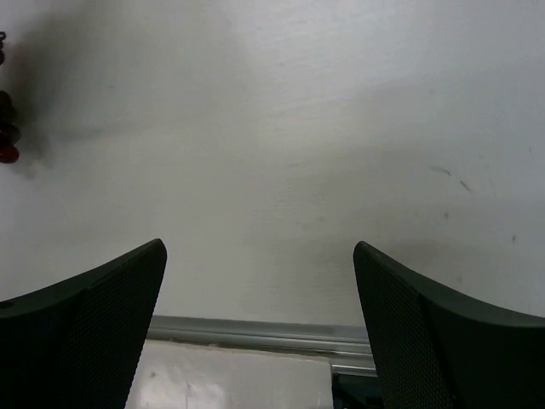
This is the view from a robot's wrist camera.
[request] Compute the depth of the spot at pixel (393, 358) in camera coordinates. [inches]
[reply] 3.9 in
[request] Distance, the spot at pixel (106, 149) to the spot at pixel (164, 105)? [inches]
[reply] 3.2 in
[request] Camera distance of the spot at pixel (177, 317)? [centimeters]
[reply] 36.6 cm
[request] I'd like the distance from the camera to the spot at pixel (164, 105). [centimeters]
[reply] 29.7 cm
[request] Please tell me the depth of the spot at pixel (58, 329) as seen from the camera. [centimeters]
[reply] 7.8 cm
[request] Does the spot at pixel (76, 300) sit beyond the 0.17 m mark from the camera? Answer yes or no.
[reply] no
